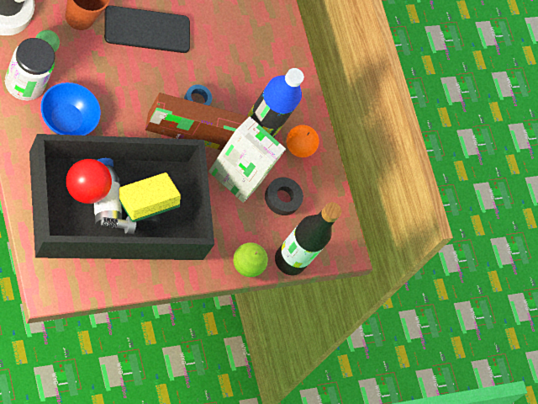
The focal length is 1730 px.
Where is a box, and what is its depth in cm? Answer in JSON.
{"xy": [246, 159], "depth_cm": 302.3}
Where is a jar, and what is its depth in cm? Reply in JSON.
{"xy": [29, 69], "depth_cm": 298.0}
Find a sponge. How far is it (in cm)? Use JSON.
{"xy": [149, 197], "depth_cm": 297.5}
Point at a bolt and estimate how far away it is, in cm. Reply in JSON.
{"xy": [120, 224], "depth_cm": 297.8}
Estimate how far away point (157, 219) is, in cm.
301.6
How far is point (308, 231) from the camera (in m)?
2.966
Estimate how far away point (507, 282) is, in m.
4.309
